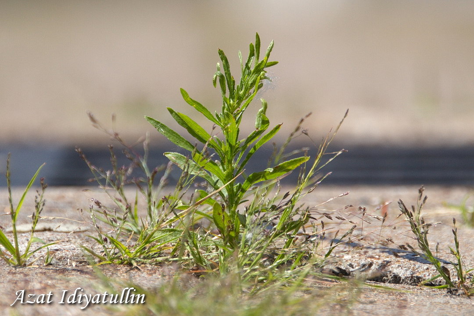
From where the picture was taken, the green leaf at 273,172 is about 59 cm away.
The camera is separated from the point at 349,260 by 64 cm.
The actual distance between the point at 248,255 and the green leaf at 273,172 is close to 7 cm.
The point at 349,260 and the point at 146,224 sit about 17 cm from each other.
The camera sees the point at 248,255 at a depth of 56 cm.
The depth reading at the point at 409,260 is 63 cm.
